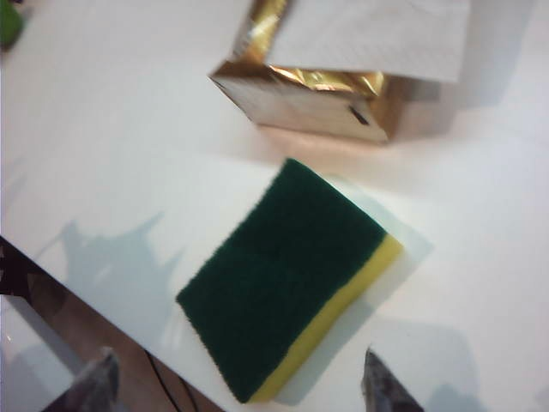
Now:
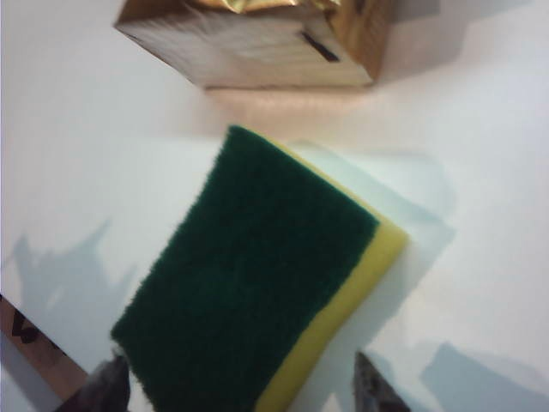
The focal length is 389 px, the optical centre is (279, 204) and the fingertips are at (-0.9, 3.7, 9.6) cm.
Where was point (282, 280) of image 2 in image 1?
[315, 266]
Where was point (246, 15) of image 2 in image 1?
[316, 91]
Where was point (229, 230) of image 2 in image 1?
[279, 230]
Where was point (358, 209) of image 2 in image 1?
[374, 224]
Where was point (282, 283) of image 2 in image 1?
[315, 268]
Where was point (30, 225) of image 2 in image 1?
[80, 212]
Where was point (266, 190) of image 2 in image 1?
[310, 205]
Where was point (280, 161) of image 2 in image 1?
[323, 187]
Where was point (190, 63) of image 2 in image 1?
[256, 108]
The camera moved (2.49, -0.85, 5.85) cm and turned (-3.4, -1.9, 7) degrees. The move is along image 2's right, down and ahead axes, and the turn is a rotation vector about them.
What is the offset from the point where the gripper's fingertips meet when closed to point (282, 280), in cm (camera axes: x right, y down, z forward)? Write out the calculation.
Match in image 1: (315, 266)
Lens distortion: small
Without the rotation = (315, 266) rotated by (3.4, 1.9, -7) degrees = (334, 237)
Shift in x = 334 - 282 = 52 px
Pixels from centre = 334 - 279 = 55 px
Depth = (focal length · move right - pixels from centre · move ahead) / shift = (389 · 2.49 - 55 · 5.85) / 52 = (968.61 - 321.75) / 52 = 646.86 / 52 = 12.4 cm
Right of the camera = (x - centre x) · depth / focal length = (282 - 279) · 12.4 / 389 = 0.1 cm
Down from the camera = (y - centre y) · depth / focal length = (280 - 204) · 12.4 / 389 = 2.4 cm
From the fingertips = (right, down, depth) - fingertips = (0.1, 2.4, 12.4) - (-0.9, 3.7, 9.6) = (1.0, -1.3, 2.8) cm
Would the fingertips close on that exact spot? no
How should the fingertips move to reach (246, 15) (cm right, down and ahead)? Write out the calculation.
Match in image 1: (316, 91)
Lens distortion: small
Without the rotation = (316, 91) rotated by (3.4, 1.9, -7) degrees = (314, 61)
Shift in x = 314 - 246 = 68 px
Pixels from centre = 314 - 279 = 35 px
Depth = (focal length · move right - pixels from centre · move ahead) / shift = (389 · 2.49 - 35 · 5.85) / 68 = (968.61 - 204.75) / 68 = 763.86 / 68 = 11.2 cm
Right of the camera = (x - centre x) · depth / focal length = (246 - 279) · 11.2 / 389 = -1.0 cm
Down from the camera = (y - centre y) · depth / focal length = (15 - 204) · 11.2 / 389 = -5.4 cm
From the fingertips = (right, down, depth) - fingertips = (-1.0, -5.4, 11.2) - (-0.9, 3.7, 9.6) = (-0.1, -9.1, 1.6) cm
Would the fingertips close on that exact spot? no
